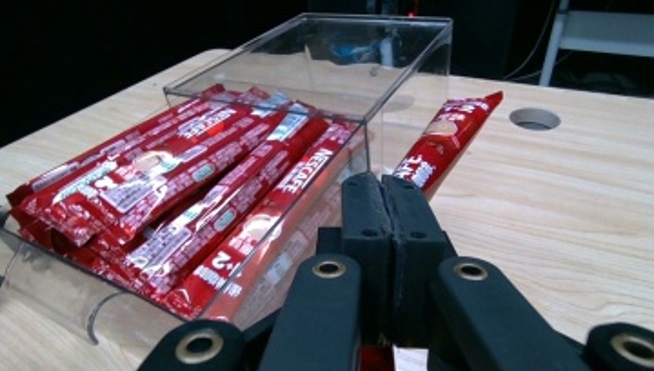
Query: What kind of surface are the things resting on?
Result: A light wood-grain tabletop
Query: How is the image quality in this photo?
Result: The photo is a little soft and grainy, with a very dark background and bright glare on the shiny packets.
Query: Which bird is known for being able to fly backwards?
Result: The hummingbird
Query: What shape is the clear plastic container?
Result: A rectangular box
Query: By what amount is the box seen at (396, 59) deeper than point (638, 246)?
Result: Around 11.5 cm.
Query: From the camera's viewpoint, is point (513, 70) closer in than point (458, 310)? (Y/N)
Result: N.
